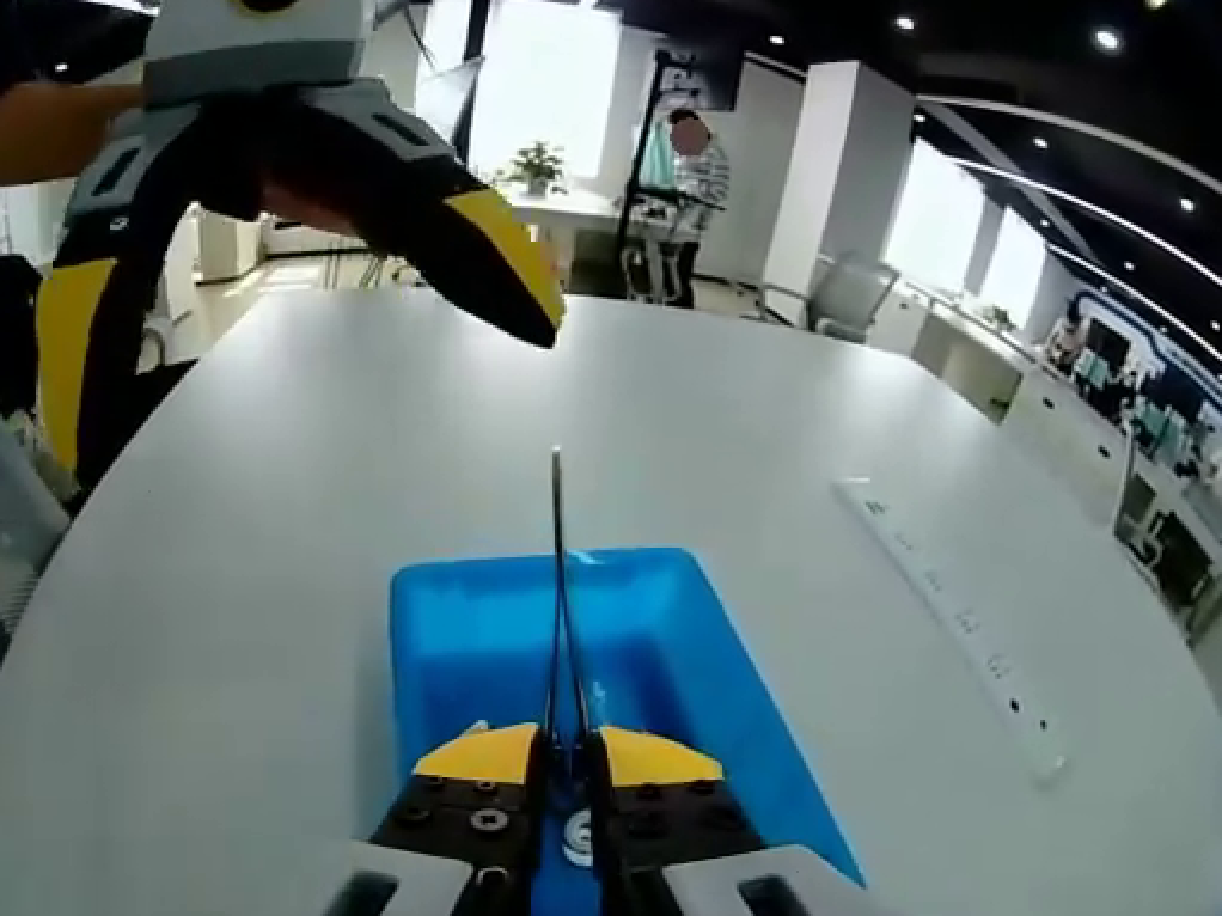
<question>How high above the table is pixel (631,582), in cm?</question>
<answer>3.8</answer>
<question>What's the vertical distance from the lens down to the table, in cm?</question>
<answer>18.8</answer>
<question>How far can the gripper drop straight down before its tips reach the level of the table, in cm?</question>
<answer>6.4</answer>
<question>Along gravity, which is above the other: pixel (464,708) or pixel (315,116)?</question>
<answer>pixel (315,116)</answer>
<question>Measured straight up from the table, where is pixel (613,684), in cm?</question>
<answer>0.0</answer>
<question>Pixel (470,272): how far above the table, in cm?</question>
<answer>15.7</answer>
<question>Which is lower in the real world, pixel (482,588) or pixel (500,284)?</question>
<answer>pixel (482,588)</answer>
